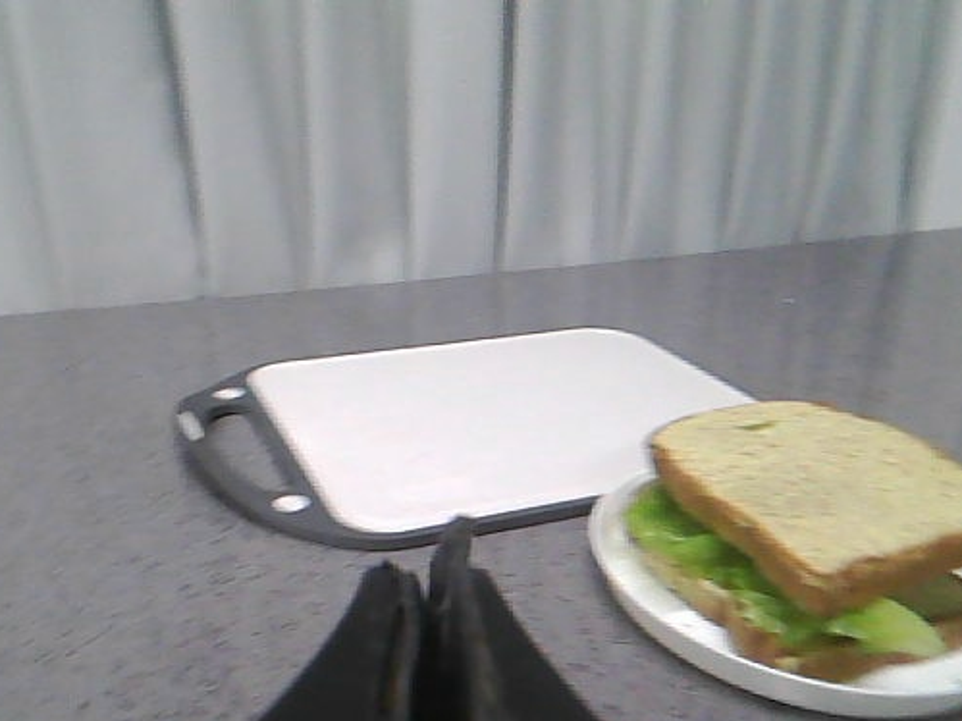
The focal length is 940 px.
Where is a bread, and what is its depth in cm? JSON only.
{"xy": [849, 511], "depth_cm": 37.1}
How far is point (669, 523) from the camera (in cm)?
43.1
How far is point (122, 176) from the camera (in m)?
0.736
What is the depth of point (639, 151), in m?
0.923
